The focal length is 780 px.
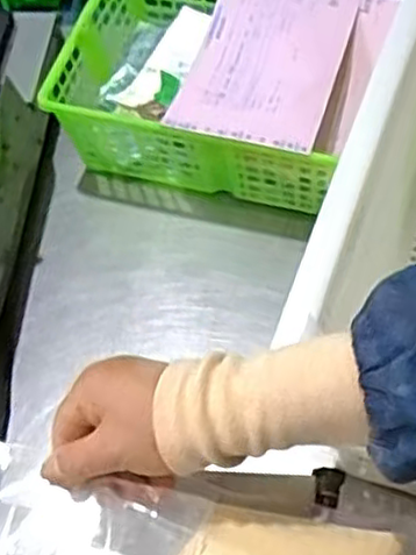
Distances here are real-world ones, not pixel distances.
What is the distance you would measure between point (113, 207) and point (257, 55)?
0.658ft

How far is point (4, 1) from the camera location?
1949 millimetres

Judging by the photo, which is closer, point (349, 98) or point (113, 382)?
point (113, 382)

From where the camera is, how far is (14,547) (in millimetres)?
428

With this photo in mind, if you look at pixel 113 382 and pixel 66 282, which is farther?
pixel 66 282

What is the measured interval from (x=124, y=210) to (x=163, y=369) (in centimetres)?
41.6

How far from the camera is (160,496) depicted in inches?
16.05

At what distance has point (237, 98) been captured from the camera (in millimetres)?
718

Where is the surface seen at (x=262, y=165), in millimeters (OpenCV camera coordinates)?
(50, -98, 716)

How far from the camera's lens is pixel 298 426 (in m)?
0.36

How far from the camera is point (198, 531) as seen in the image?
400 millimetres

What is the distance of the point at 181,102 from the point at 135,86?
4.50 inches

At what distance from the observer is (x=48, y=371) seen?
697mm

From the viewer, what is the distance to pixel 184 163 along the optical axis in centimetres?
75.6

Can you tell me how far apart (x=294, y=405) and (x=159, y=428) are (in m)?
0.07

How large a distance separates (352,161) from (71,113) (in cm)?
25.7

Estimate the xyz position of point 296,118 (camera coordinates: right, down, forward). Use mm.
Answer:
(78, -136, 690)

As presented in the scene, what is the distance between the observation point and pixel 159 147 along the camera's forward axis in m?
0.75

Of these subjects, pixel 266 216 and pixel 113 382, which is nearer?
pixel 113 382

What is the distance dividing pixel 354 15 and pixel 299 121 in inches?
5.83

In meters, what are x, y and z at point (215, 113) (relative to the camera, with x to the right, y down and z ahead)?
(0.008, -0.141, 0.707)
